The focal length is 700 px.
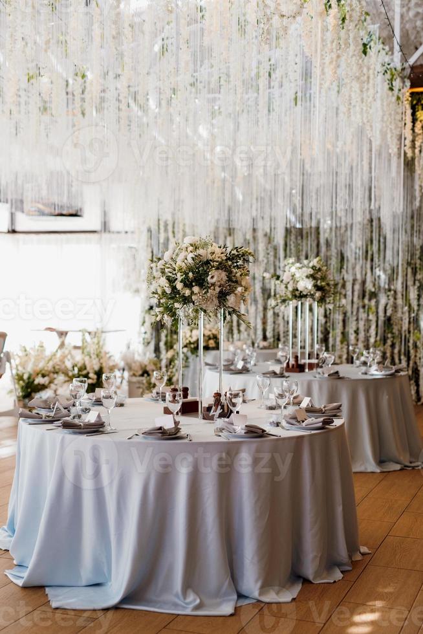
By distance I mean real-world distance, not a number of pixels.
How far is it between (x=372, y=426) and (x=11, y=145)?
4.99 meters

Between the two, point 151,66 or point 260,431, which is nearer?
point 260,431

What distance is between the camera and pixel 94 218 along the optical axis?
42.4 feet

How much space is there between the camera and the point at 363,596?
123 inches

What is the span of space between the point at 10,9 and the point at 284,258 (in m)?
5.52

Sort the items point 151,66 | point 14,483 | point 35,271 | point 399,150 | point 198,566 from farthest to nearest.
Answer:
point 35,271, point 399,150, point 151,66, point 14,483, point 198,566

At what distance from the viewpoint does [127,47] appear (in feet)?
16.6

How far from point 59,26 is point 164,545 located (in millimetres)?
3596

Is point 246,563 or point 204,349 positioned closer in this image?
point 246,563

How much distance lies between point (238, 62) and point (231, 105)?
799 millimetres

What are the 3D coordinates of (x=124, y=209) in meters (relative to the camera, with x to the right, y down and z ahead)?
(-0.99, -1.23, 8.02)

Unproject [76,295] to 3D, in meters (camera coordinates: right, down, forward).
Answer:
(-2.53, -0.41, 13.22)

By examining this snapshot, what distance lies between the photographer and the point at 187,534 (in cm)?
292

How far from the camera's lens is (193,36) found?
16.6ft

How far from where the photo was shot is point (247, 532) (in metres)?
2.99

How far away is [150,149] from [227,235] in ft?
7.99

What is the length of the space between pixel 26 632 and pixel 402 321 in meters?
7.40

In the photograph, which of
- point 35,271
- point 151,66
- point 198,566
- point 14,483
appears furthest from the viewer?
point 35,271

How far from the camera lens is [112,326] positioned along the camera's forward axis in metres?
12.6

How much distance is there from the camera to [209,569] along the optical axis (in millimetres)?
2973

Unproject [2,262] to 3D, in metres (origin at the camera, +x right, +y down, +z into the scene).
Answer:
(-3.92, -1.02, 13.25)

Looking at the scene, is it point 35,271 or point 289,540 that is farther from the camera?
point 35,271

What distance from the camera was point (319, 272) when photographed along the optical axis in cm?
586
